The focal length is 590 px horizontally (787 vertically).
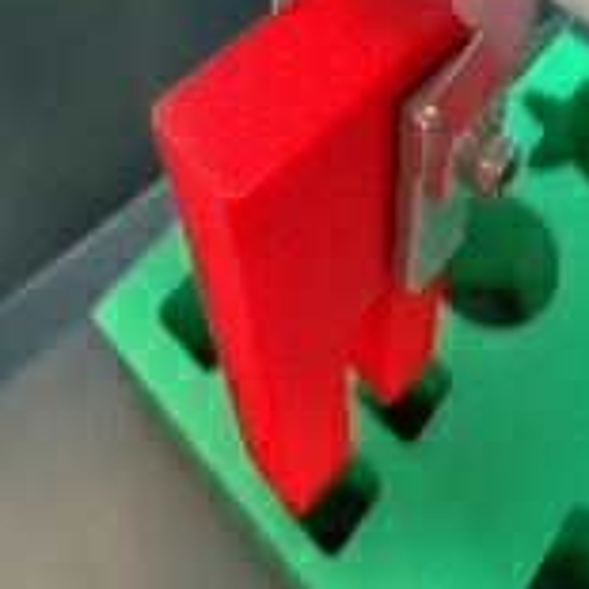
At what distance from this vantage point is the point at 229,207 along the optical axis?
4.14 inches

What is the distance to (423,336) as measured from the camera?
18.7 centimetres

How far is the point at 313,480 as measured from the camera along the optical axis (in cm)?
18.6

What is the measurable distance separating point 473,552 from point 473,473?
2.0 centimetres

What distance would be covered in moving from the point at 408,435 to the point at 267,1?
207 millimetres

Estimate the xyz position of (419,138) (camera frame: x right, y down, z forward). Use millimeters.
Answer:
(25, -23, 115)

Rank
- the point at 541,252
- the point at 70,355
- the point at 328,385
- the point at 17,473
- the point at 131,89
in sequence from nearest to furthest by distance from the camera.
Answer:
1. the point at 328,385
2. the point at 541,252
3. the point at 17,473
4. the point at 70,355
5. the point at 131,89

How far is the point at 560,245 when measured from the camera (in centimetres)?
22.9

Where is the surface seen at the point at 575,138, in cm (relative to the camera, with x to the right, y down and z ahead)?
(13.9, -5.8, 28.1)

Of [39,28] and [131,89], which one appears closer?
[39,28]

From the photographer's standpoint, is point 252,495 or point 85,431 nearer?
point 252,495

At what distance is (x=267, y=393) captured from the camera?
14.4 centimetres

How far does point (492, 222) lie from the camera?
0.835ft

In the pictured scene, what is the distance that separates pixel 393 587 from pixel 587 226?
0.14 meters

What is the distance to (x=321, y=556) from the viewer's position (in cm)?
18.8

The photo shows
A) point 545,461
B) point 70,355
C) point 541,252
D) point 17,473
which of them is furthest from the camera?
point 70,355

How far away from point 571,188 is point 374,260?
0.14 metres

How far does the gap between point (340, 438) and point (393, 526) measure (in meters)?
0.03

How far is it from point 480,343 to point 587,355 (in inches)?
1.51

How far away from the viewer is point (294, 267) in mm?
124

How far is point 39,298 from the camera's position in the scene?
0.31m

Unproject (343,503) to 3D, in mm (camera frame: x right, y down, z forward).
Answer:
(20, 62, 232)
